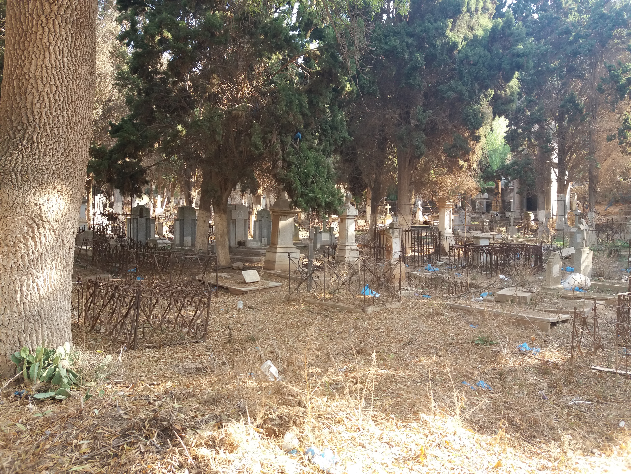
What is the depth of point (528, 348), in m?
5.75
